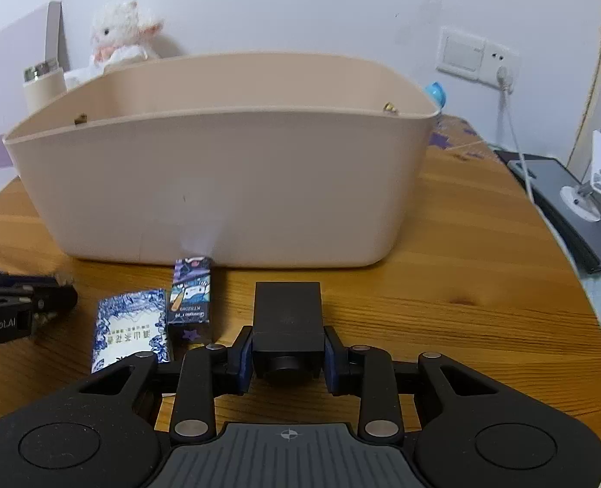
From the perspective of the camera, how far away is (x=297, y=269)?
0.739 ft

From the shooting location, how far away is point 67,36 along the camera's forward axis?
1.524 ft

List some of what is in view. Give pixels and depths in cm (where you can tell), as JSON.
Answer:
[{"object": "blue-and-white packet", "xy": [131, 328], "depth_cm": 15.5}, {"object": "small purple cartoon box", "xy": [191, 296], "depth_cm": 17.4}, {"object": "black box", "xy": [287, 324], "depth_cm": 12.8}, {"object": "white stand", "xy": [584, 199]}]

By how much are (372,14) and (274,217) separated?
493mm

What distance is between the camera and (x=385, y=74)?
257 millimetres

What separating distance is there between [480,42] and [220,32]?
1.567ft

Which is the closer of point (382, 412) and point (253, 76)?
point (382, 412)

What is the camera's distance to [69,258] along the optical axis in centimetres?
22.2

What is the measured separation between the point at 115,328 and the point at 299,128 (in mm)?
143

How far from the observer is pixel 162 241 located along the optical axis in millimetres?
192

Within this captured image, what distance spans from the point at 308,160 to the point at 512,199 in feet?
1.011

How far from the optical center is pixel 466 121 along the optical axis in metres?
0.535

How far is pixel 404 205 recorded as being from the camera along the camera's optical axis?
19.1 centimetres

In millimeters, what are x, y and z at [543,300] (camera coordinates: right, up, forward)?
(204, -44, 211)

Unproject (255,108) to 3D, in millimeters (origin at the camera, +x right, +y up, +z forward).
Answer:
(-19, 60, 133)

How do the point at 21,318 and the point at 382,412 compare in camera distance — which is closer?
the point at 382,412

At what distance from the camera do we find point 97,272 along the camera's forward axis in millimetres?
212

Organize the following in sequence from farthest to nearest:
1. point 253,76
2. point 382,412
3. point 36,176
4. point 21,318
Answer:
point 253,76, point 36,176, point 21,318, point 382,412
